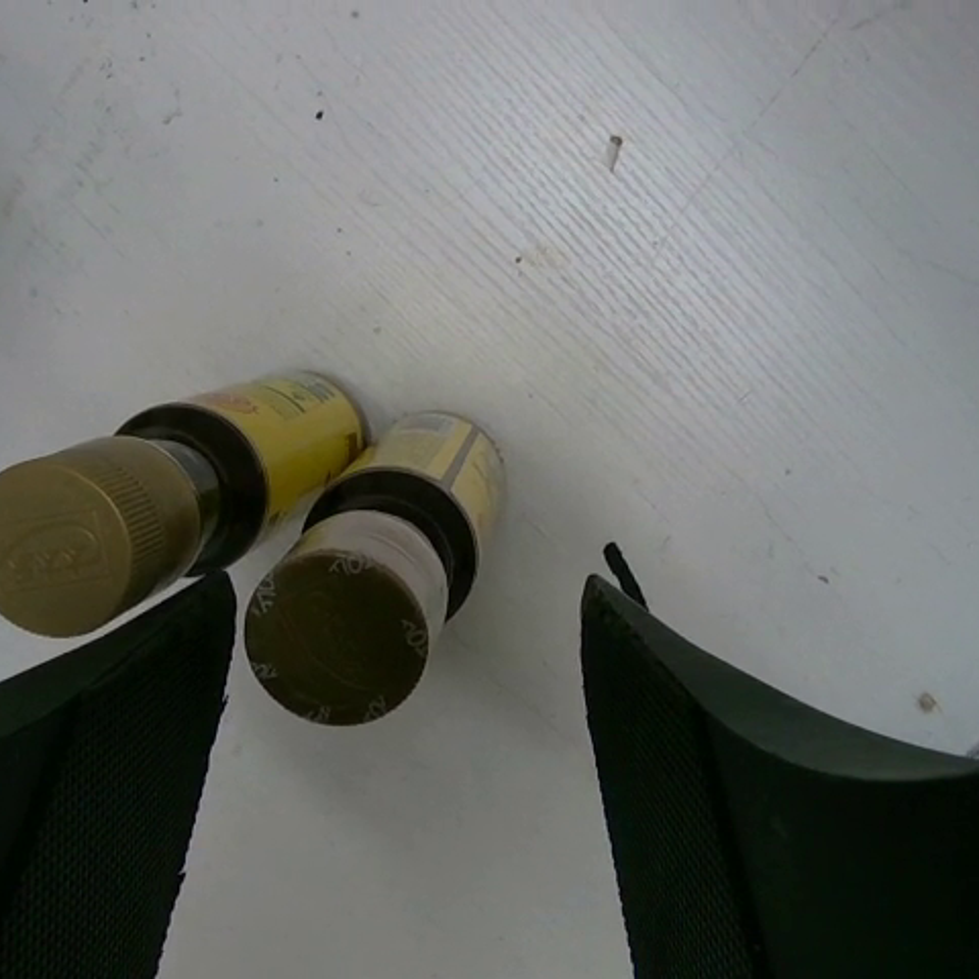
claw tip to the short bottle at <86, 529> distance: 57 mm
